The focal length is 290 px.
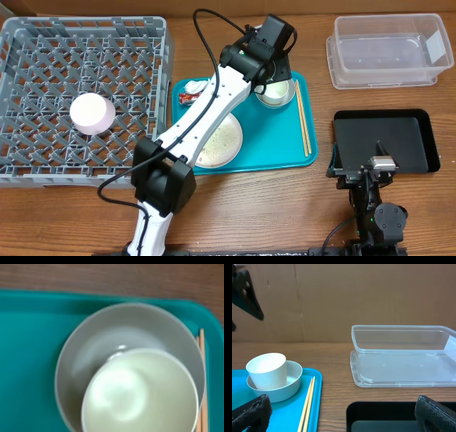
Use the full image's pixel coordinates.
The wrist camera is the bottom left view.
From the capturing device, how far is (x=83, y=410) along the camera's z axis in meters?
0.17

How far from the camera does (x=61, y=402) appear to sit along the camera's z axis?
0.691ft

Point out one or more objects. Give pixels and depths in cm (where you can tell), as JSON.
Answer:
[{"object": "grey bowl", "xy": [84, 353], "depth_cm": 23.6}, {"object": "cup", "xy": [140, 408]}]

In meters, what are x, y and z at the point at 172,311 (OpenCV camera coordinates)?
(0.060, -0.035, 0.275)

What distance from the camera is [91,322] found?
8.71 inches

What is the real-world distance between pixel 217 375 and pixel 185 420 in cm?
10.6

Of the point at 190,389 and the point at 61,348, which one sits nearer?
the point at 190,389

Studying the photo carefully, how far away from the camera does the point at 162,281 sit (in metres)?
0.28

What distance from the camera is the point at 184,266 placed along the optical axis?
290 millimetres

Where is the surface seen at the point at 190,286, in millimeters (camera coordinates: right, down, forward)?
(82, -64, 290)

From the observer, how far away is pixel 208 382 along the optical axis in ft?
0.93

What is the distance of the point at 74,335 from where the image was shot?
0.706ft

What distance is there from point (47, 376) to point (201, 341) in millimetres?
149

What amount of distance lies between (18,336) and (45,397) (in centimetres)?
5.6

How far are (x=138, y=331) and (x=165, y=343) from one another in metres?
0.03

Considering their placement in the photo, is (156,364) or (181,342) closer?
(156,364)

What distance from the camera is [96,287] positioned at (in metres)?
0.27

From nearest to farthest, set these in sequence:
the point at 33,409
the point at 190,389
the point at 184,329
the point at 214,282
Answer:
the point at 190,389, the point at 184,329, the point at 33,409, the point at 214,282
